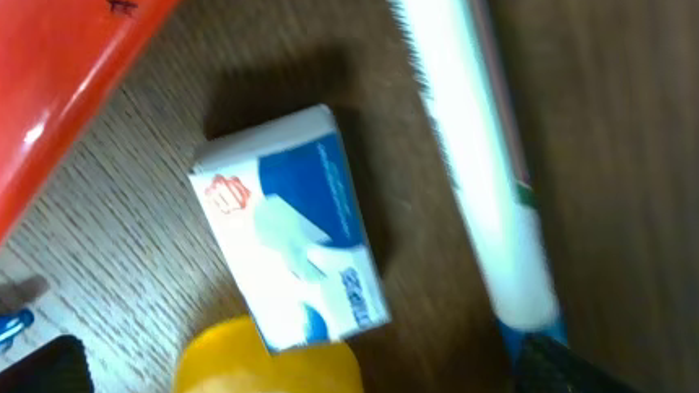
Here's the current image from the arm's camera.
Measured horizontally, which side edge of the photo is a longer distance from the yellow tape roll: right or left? Right.
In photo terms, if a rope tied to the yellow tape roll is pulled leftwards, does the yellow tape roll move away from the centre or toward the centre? Away from the centre.
